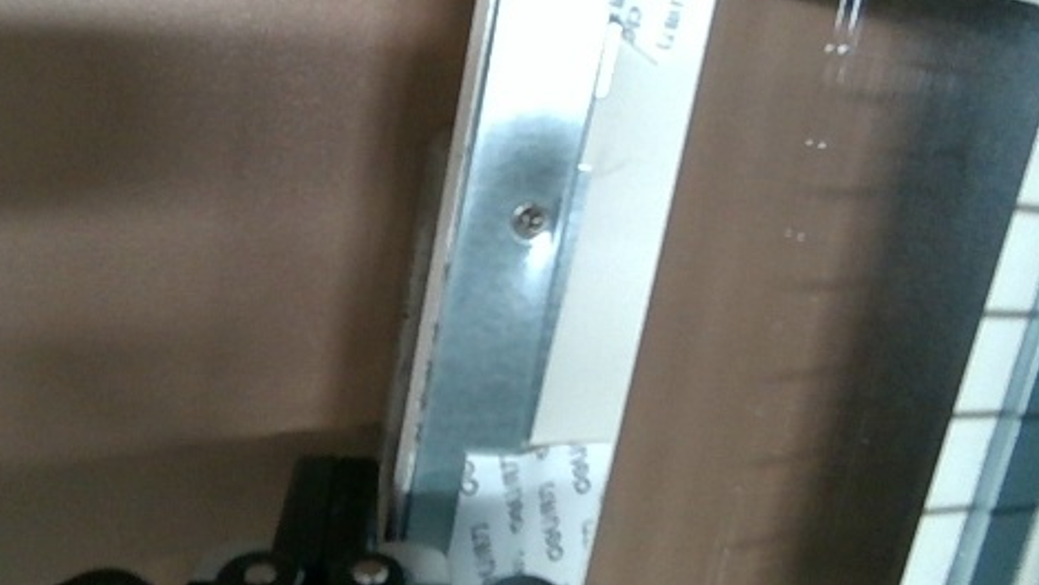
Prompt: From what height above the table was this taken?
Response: The camera is at 14.6 centimetres.

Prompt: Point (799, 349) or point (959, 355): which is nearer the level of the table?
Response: Point (799, 349) is lower.

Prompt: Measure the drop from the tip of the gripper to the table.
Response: I'd estimate 1.5 centimetres.

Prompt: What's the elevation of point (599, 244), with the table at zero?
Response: It's 4.3 centimetres up.

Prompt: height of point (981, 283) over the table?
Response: Its height is 3.3 centimetres.

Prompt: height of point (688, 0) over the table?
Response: It's 4.2 centimetres up.

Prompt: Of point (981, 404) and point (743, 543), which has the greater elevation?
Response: Point (981, 404) is higher.

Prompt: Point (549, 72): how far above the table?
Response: Its height is 4.1 centimetres.

